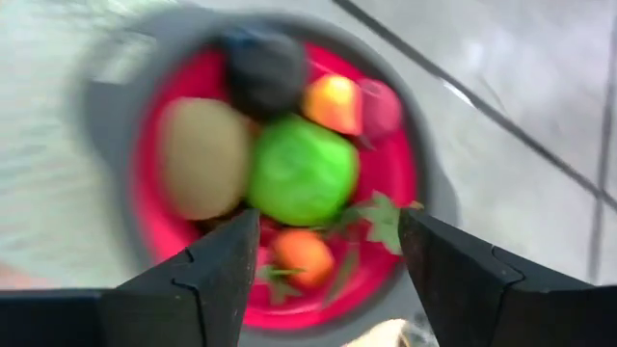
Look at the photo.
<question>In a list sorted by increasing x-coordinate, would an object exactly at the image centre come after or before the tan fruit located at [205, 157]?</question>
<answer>after</answer>
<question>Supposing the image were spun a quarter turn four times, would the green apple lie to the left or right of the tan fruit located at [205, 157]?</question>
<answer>right</answer>
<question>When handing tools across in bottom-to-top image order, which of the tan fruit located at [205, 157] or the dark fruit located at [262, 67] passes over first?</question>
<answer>the tan fruit</answer>
